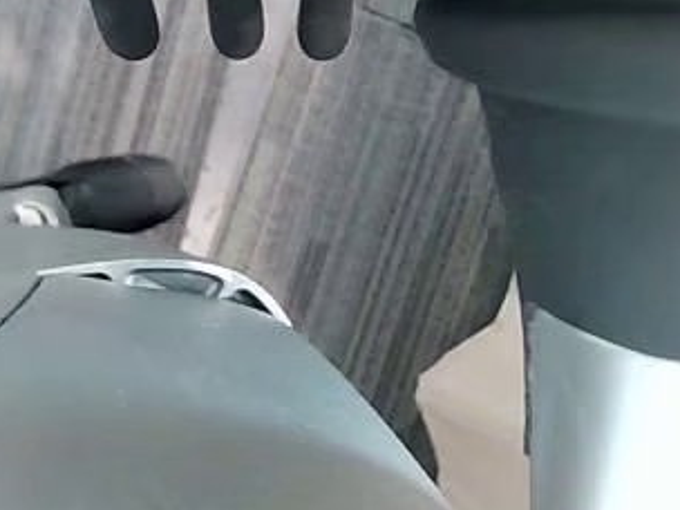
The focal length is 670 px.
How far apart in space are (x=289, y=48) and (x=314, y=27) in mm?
423

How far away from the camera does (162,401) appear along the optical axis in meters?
0.10

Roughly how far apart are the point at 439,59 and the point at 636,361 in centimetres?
3.4

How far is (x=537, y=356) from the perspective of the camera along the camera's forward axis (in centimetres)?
7.8

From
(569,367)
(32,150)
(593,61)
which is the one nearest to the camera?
(593,61)

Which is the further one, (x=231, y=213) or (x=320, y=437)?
(x=231, y=213)

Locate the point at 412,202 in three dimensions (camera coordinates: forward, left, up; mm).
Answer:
(651, -68, 52)

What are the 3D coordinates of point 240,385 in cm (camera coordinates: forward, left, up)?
(10.6, 1.6, -2.0)

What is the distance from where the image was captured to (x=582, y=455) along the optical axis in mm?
76

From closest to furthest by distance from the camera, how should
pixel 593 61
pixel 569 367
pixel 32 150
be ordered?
pixel 593 61
pixel 569 367
pixel 32 150

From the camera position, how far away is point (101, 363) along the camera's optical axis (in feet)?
0.35

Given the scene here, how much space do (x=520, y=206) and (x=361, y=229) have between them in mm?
570

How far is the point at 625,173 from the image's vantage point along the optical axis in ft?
0.19

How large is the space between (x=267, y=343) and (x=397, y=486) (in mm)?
38

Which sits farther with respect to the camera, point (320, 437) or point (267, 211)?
point (267, 211)

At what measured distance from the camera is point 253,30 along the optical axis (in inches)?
7.71

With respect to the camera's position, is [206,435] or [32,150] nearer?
[206,435]

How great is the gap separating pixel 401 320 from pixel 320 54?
487 mm

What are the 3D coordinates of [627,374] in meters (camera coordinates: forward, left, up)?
(0.069, -0.027, -0.011)

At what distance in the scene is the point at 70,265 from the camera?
0.16 metres

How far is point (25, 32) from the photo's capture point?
1.700 ft

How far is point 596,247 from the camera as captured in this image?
6.5 cm

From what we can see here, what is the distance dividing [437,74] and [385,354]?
0.890 ft
